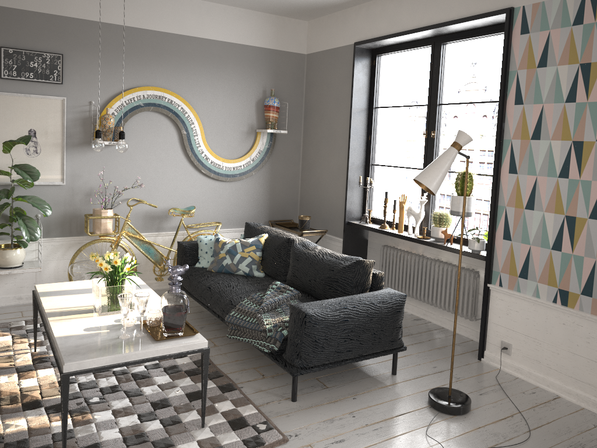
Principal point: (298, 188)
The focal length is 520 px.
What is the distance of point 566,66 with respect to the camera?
3381 mm

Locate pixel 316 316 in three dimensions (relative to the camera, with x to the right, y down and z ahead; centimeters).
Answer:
(11, 77, 310)

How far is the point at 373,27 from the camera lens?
5025 mm

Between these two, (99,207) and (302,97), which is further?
(302,97)

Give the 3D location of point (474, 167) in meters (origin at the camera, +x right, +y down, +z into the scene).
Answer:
(14.24, -1.75, 41.79)

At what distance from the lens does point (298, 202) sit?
20.3 feet

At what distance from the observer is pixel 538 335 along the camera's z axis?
356 centimetres

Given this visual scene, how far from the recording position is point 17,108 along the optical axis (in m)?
4.53

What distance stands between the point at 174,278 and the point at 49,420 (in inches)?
40.3

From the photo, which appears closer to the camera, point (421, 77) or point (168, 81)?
point (168, 81)

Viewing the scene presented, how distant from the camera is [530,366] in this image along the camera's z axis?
3608mm

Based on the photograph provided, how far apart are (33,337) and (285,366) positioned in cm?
206

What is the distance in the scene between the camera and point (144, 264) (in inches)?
208

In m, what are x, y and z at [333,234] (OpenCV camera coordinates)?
(0.38, 0.50, 5.61)

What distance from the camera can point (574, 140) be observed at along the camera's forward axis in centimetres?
334

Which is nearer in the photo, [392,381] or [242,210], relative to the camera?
[392,381]

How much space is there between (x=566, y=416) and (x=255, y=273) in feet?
8.18

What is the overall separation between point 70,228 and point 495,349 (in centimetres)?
386

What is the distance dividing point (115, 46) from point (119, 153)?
1023 mm

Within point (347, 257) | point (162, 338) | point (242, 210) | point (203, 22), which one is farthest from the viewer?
point (242, 210)

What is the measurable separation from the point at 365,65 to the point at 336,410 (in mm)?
3441

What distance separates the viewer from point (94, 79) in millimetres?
4858

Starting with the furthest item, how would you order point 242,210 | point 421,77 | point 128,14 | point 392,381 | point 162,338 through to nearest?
point 421,77 > point 242,210 > point 128,14 > point 392,381 > point 162,338
